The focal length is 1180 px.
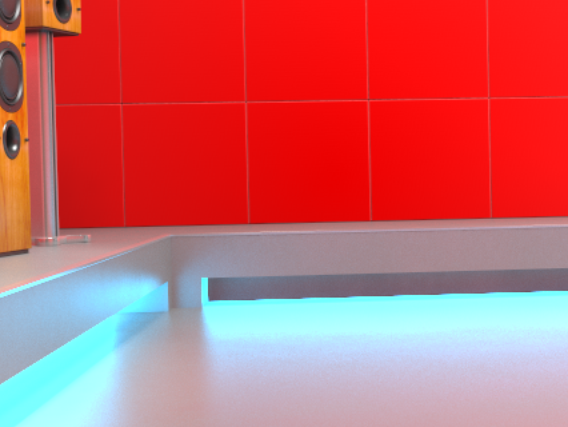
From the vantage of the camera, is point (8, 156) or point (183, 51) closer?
point (8, 156)

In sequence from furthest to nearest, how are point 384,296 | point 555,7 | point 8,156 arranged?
point 555,7 > point 384,296 > point 8,156

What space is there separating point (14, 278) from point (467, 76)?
112 inches

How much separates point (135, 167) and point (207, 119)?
35 cm

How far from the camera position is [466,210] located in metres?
4.85

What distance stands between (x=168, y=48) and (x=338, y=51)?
685 millimetres

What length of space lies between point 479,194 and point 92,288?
2.42 meters

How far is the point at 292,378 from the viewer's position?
8.46 ft

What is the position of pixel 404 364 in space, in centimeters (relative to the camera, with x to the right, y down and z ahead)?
(28, 35, 270)

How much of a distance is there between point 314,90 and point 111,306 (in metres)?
2.07

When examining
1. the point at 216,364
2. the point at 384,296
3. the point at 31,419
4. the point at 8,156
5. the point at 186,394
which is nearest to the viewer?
the point at 31,419

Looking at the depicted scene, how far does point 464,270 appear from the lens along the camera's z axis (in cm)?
406

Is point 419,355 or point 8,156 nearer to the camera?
point 419,355

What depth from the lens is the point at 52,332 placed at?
2402 mm

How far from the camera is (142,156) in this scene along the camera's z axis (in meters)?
4.90

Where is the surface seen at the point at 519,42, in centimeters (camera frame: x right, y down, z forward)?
(97, -71, 482)

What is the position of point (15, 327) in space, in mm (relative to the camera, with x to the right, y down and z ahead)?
(-463, 199, 2132)

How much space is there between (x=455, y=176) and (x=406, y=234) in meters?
0.86

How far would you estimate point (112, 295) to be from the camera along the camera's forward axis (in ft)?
9.96

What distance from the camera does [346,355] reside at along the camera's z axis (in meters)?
2.88

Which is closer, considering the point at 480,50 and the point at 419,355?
the point at 419,355

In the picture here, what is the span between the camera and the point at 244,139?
4.88 metres

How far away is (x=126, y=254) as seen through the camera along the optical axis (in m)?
3.24
